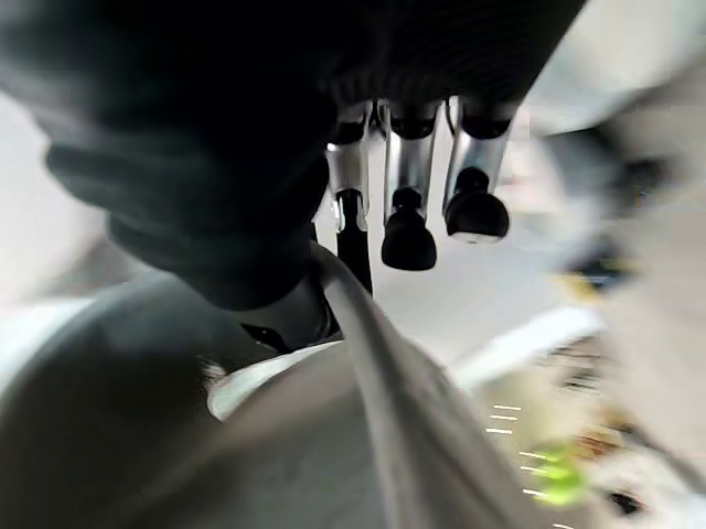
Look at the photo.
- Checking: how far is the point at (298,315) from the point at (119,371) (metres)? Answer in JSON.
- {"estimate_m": 0.128}
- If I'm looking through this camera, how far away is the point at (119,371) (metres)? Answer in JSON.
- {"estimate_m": 0.175}
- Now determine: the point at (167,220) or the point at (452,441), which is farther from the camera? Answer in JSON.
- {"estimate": "point at (452,441)"}
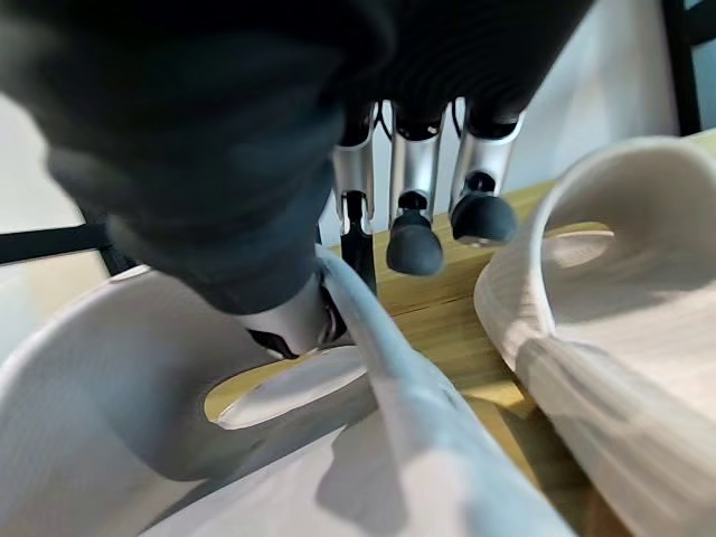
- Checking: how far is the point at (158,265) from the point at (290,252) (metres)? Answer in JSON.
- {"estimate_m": 0.026}
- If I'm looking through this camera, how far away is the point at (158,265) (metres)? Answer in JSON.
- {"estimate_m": 0.069}
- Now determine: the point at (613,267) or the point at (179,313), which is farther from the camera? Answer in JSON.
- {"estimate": "point at (613,267)"}
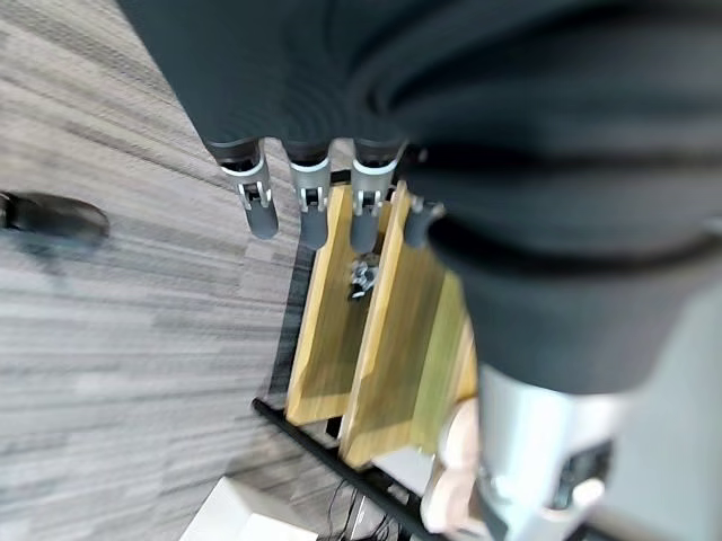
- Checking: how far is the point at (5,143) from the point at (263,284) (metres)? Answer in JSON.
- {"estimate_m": 0.466}
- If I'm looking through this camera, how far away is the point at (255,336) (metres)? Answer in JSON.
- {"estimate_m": 0.826}
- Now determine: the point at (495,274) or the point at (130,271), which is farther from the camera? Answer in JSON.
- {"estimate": "point at (130,271)"}
